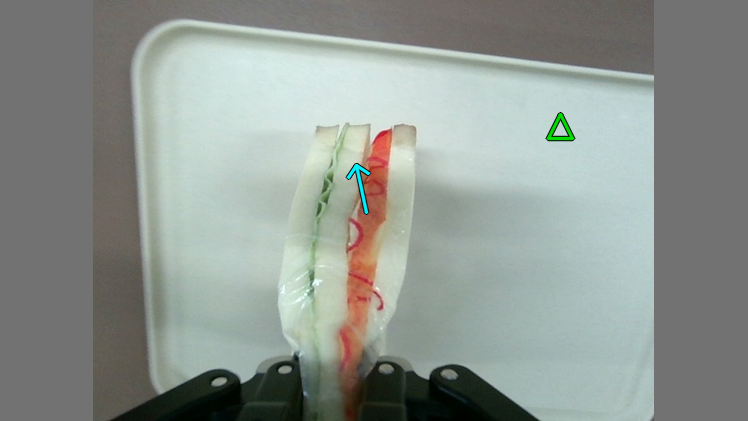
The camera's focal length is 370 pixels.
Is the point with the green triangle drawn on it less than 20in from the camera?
yes

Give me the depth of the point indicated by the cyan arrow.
~5.6in

